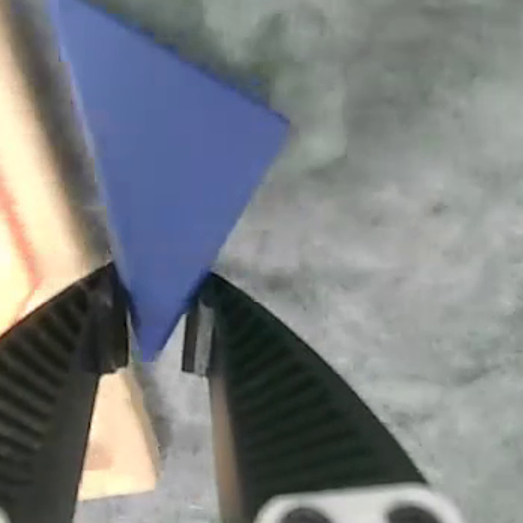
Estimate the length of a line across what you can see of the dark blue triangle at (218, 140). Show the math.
Actual size ≈ 3.3 cm
Edge pixels: (96, 173), (286, 123)
Size in pixels = sqrt((286 - 96)^2 + (173 - 123)^2) = 196 px
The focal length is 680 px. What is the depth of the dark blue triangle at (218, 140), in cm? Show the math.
Depth = focal length * actual size / size in pixels = 680 * 3.3 / 196 = 11.4 cm
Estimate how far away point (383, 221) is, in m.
0.14
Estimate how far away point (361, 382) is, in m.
0.15
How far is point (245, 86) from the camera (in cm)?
12.3
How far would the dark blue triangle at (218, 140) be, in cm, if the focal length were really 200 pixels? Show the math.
Depth = focal length * actual size / size in pixels = 200 * 3.3 / 196 = 3.4 cm
